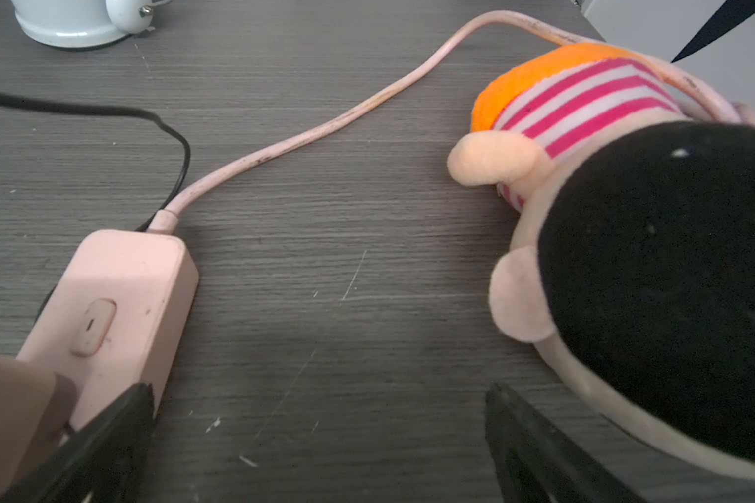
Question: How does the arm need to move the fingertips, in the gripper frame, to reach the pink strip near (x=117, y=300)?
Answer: Your fingertips get to the pink strip near (x=117, y=300) if you move the hand 8.1 centimetres left, 0.3 centimetres up and 3.4 centimetres forward.

